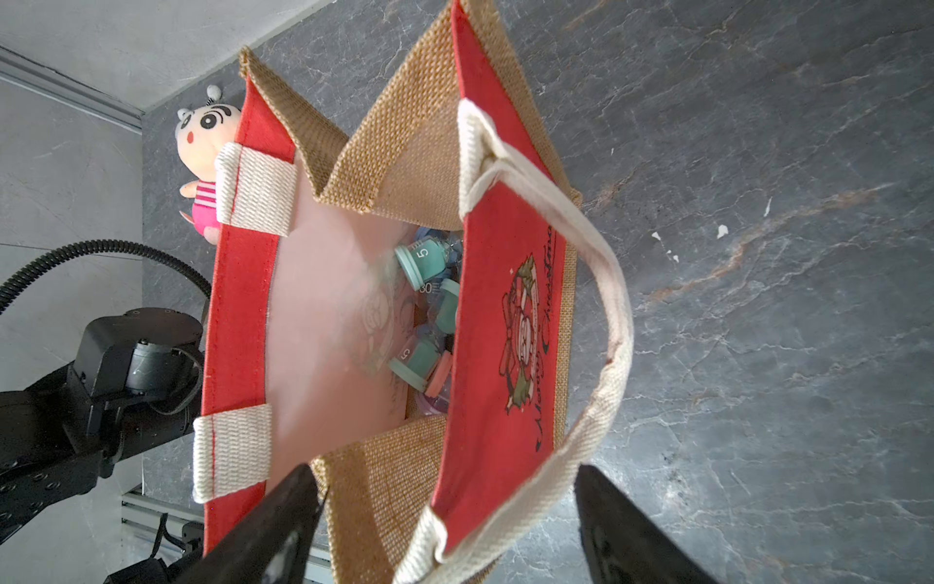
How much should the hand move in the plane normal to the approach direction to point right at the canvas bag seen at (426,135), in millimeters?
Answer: Left: 14 millimeters; up: 81 millimeters.
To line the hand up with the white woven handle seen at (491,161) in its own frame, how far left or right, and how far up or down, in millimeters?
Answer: Right: 12 millimeters; up: 75 millimeters.
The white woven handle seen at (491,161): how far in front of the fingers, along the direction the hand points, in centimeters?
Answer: Approximately 5.5 centimeters.
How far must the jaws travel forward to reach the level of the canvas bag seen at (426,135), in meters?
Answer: Approximately 0.106 meters.
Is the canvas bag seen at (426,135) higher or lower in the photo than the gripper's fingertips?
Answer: Higher.
